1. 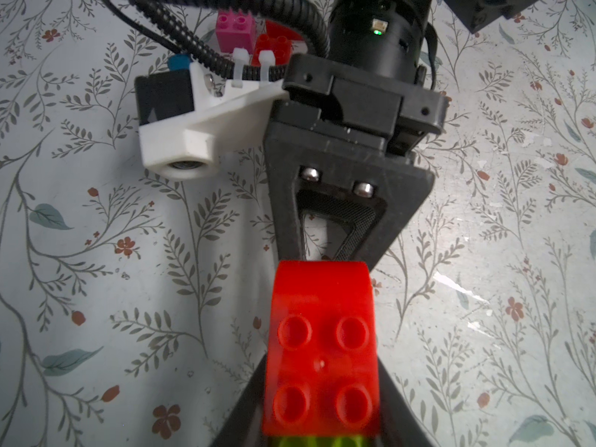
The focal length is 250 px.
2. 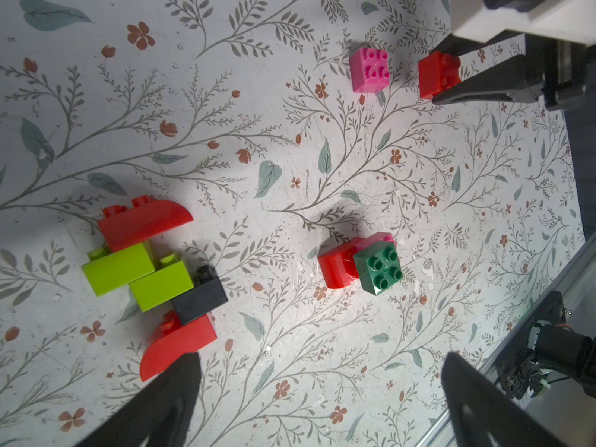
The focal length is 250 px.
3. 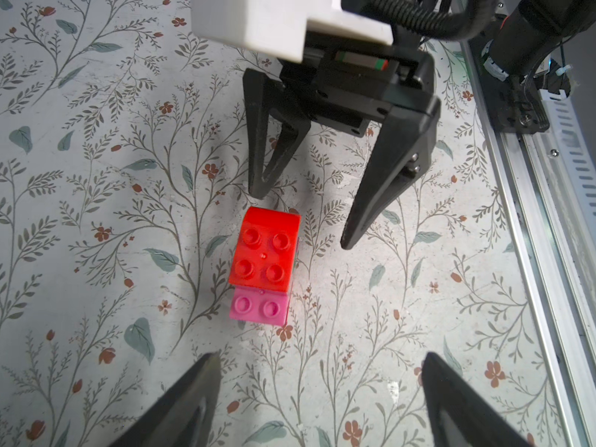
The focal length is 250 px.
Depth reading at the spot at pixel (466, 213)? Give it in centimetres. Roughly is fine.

25 centimeters

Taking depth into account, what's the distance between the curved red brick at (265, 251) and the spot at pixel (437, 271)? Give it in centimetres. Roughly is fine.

17 centimeters

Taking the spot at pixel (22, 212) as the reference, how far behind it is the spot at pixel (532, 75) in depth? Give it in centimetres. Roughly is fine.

6 centimeters

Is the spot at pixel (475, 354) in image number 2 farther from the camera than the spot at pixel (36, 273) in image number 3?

yes

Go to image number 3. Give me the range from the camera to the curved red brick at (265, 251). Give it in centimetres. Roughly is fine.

16 centimeters

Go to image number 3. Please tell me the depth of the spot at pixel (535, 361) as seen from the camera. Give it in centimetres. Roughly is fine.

21 centimeters

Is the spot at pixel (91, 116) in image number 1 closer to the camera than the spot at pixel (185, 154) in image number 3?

yes

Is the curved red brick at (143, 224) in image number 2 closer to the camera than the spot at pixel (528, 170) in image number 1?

yes

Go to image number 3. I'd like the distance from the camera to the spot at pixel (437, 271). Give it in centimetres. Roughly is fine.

23 centimeters

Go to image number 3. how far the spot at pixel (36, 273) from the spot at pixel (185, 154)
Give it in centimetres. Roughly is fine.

15 centimeters

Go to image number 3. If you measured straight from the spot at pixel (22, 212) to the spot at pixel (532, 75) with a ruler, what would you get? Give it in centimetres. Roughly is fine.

58 centimeters

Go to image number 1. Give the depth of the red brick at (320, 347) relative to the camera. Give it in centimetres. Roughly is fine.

7 centimeters

